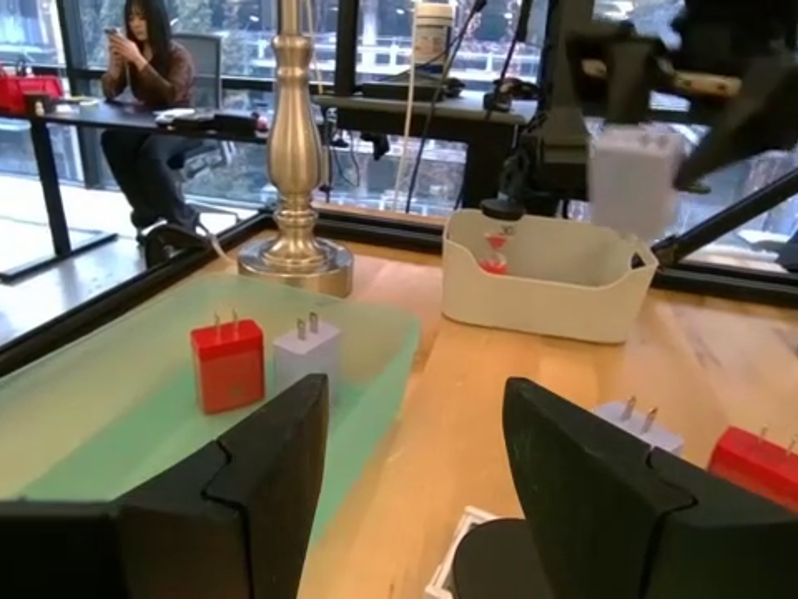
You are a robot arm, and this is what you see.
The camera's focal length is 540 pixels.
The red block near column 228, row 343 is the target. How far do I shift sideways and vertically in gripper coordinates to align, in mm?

104mm to the left / 96mm down

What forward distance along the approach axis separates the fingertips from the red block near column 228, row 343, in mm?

242mm

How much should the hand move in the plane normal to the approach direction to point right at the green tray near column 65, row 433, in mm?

203mm to the left / 140mm down

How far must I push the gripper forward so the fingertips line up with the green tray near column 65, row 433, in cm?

19.8cm

